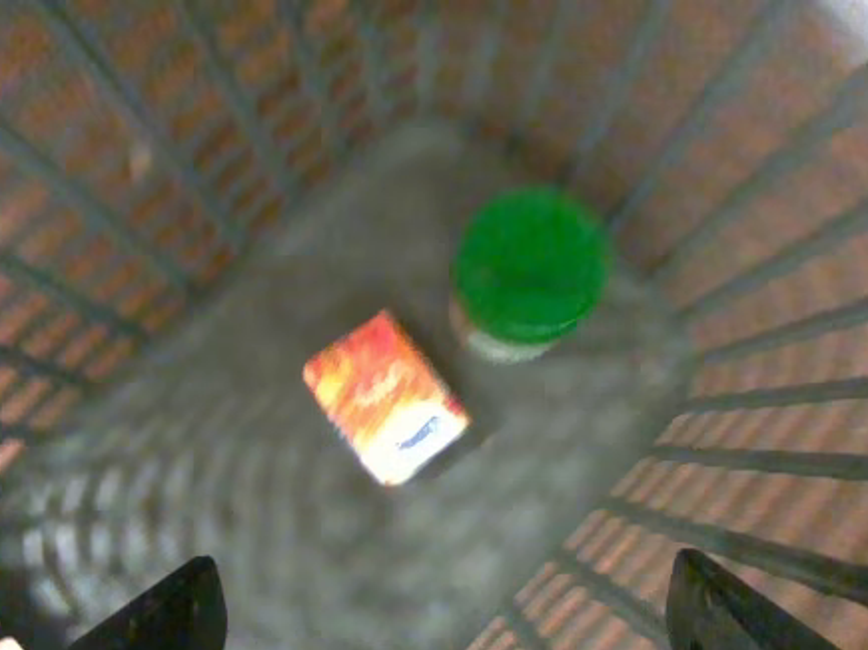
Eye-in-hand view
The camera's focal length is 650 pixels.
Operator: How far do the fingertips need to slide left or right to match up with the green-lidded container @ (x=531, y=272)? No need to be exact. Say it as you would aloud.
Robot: four centimetres right
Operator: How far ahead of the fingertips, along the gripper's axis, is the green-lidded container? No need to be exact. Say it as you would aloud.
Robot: twenty centimetres
